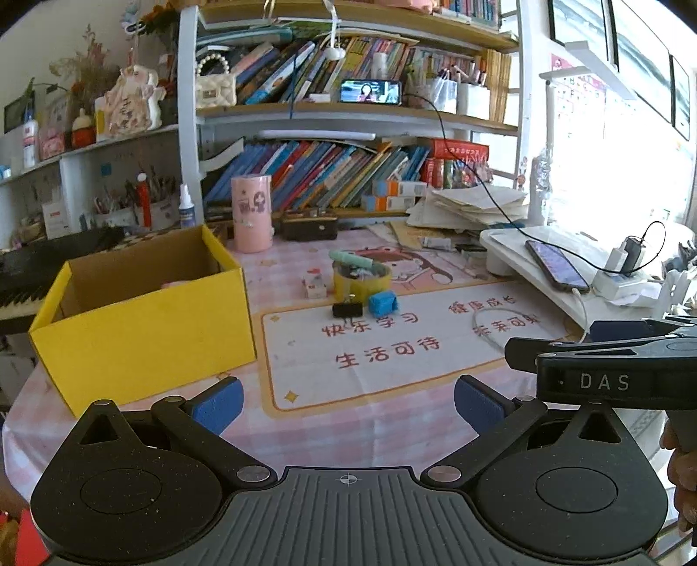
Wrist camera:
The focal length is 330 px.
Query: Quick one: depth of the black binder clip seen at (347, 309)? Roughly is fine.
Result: About 45 cm
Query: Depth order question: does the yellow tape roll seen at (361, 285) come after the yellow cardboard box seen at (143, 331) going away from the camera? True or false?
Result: True
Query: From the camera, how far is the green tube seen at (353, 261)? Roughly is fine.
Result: About 49 cm
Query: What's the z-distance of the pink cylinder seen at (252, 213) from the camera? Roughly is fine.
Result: About 62 cm
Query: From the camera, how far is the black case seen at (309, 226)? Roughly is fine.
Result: About 72 cm
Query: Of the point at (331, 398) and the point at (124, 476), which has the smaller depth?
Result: The point at (124, 476)
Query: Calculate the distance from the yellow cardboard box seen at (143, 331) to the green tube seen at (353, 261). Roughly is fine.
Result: About 32 cm
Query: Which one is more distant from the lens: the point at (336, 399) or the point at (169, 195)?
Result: The point at (169, 195)
